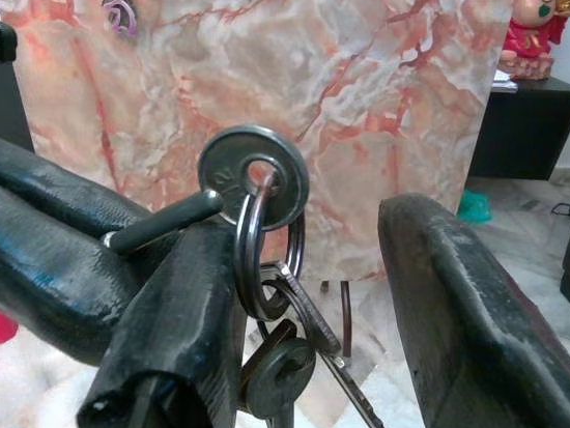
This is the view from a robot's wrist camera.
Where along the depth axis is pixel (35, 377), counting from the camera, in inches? approximately 40.2in
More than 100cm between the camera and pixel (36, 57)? no
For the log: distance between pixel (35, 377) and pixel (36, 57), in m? approximately 0.739m
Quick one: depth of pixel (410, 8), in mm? approximately 744mm
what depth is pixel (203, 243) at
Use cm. approximately 7.9cm
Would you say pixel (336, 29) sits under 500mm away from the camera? no
